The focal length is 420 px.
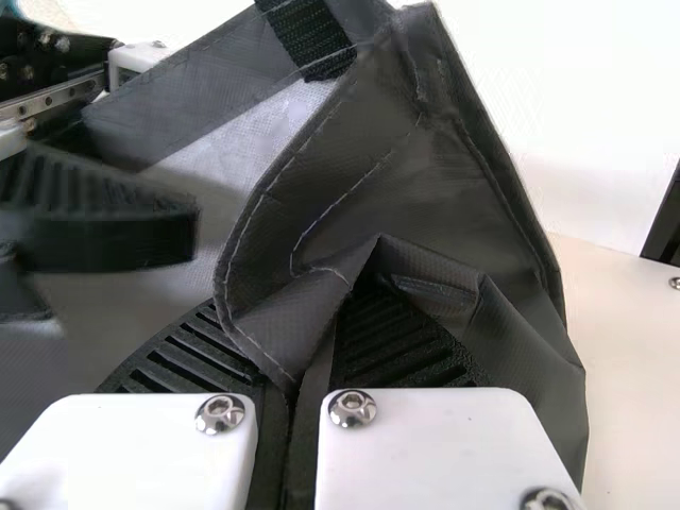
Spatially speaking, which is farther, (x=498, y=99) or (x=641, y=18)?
(x=498, y=99)

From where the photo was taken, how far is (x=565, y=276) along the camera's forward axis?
0.435m

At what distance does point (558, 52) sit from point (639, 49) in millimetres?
50

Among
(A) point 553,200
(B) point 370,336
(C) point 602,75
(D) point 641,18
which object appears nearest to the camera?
(B) point 370,336

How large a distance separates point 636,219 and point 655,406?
16.6 centimetres

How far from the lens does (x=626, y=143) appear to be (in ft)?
1.095

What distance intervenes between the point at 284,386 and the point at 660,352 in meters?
0.419

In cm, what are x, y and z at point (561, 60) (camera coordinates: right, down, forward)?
(16.5, -14.6, 31.0)

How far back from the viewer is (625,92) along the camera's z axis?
303mm

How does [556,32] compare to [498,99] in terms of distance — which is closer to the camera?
[556,32]

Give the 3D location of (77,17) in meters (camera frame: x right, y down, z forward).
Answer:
(-0.397, -0.357, 0.622)

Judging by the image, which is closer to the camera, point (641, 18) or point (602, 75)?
point (641, 18)

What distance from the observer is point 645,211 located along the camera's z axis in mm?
376

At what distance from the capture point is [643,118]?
310 millimetres

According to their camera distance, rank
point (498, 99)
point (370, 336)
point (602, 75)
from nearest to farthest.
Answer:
point (370, 336) → point (602, 75) → point (498, 99)

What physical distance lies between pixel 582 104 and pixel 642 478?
298 millimetres

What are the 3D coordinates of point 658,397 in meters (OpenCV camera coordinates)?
(0.269, 0.122, 0.350)

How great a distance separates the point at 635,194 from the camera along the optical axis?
36.7cm

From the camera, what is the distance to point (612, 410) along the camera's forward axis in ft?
1.165

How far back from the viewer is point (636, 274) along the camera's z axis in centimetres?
41.3

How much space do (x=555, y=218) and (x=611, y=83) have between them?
17.1 centimetres

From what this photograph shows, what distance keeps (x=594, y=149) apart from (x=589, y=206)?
0.075 meters

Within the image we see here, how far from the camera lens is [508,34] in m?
0.317
